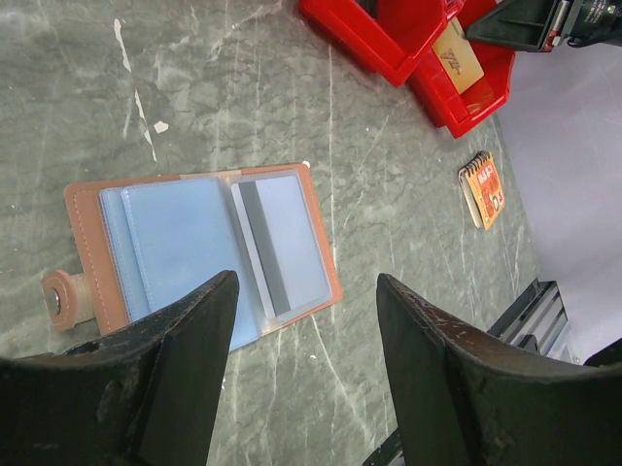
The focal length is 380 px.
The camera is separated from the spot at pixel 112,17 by 20.9cm.
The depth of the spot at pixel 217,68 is 25.2cm.
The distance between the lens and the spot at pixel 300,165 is 27.9cm.
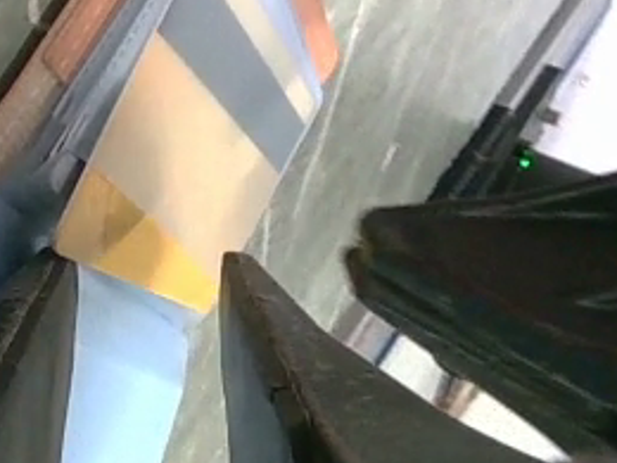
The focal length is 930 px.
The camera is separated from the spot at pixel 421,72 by 33.8cm.
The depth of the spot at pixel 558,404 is 16.3cm.
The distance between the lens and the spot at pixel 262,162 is 20.5cm.
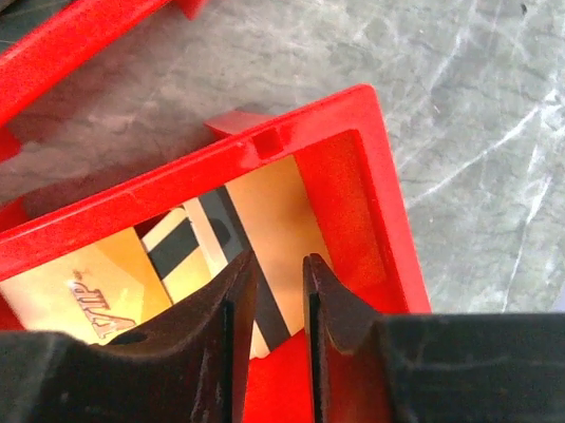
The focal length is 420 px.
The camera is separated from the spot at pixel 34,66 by 9.1cm.
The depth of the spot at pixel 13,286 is 15.9cm.
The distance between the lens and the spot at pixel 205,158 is 10.5cm.
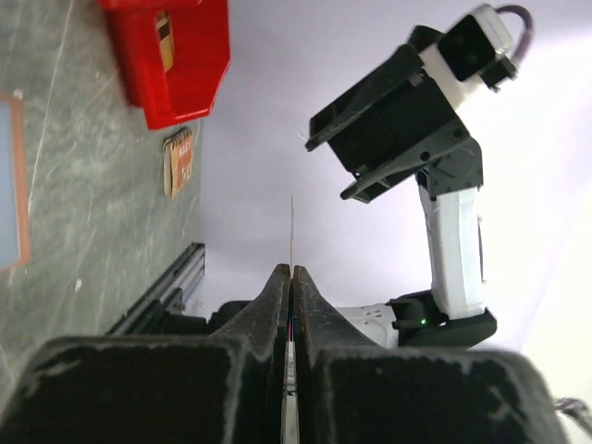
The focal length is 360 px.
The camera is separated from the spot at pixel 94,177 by 32.0cm.
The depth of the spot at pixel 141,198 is 42.8cm.
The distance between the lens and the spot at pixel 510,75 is 28.2cm.
